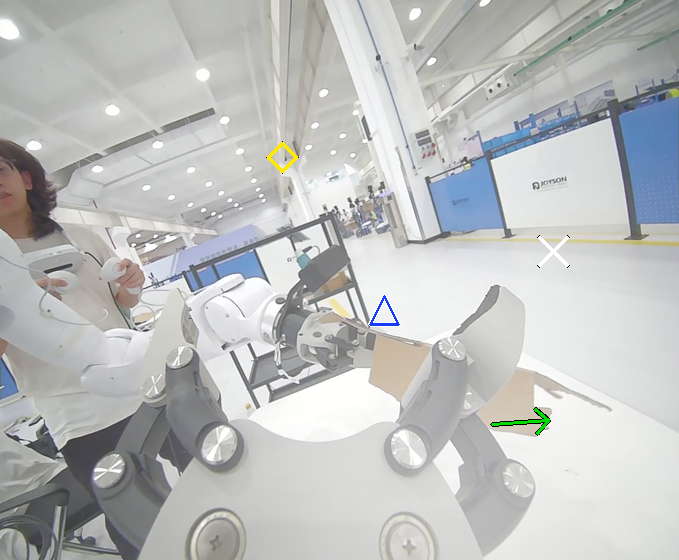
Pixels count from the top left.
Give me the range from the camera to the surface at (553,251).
about 2.46 metres
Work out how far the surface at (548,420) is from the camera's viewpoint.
about 0.33 metres
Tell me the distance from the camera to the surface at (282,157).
about 5.63 metres
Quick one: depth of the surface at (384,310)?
about 2.57 metres
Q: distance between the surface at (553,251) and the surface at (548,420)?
about 2.96 metres
